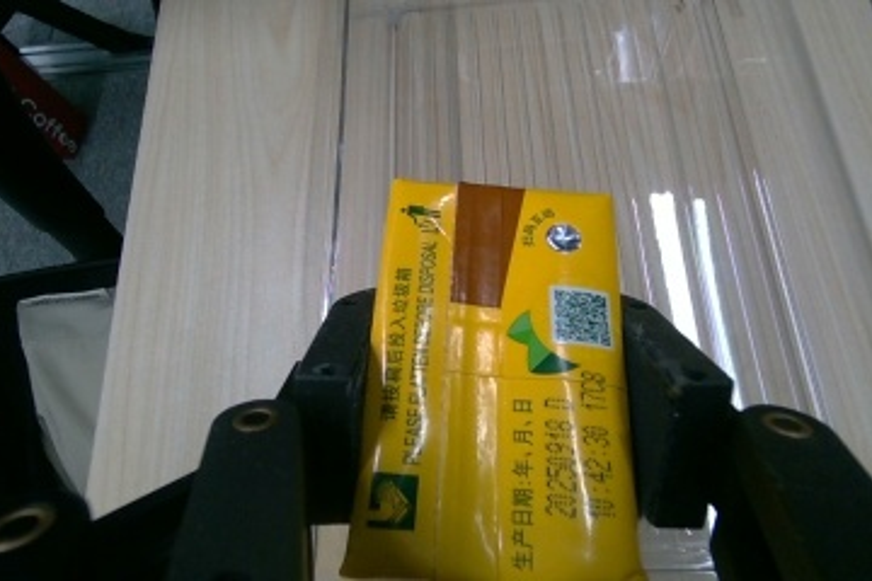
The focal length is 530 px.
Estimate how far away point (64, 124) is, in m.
1.039
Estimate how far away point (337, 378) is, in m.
0.071
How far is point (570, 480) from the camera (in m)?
0.073
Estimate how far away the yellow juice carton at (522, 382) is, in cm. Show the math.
Real size ≈ 3.9 cm
Endpoints: (370, 378), (624, 385)
Size in pixels = √((624 - 370)² + (385 - 378)²) = 254 px
Distance = focal length × real size / size in pixels = 530 × 3.9 / 254 = 8.1 cm
